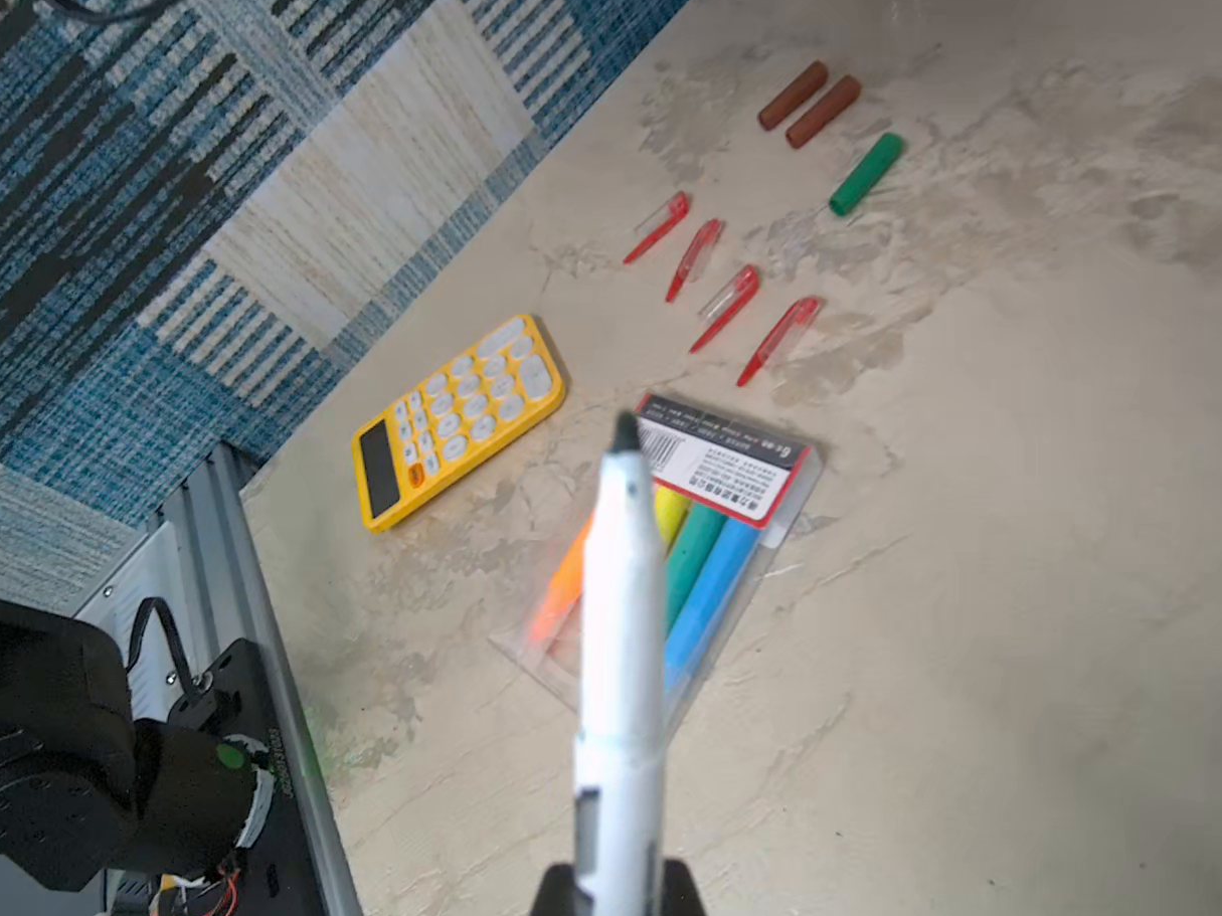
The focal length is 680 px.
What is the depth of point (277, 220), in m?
0.51
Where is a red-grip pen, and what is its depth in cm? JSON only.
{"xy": [655, 227], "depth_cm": 40.5}
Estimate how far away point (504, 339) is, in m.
0.41
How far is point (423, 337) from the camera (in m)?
0.48
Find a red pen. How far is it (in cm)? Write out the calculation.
Position in the image: (802, 312)
Endpoints: (739, 385), (816, 297)
Apparent span = sqrt((816 - 739)^2 + (385 - 297)^2) = 117 px
Actual span: about 5.2 cm
Distance from the camera = focal length * actual span / apparent span = 680 * 5.2 / 117 = 30.2 cm
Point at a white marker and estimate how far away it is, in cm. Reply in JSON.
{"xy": [621, 705], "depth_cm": 6.8}
